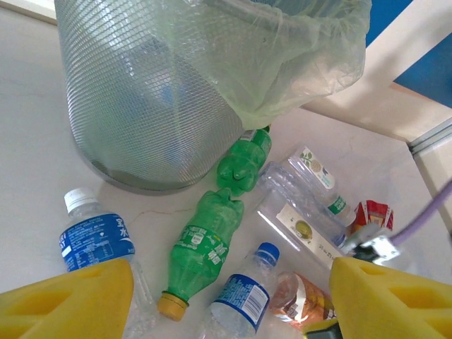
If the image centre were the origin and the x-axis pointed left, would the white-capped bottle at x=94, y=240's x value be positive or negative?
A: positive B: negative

A

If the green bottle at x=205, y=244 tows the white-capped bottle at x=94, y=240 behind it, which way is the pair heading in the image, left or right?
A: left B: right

B

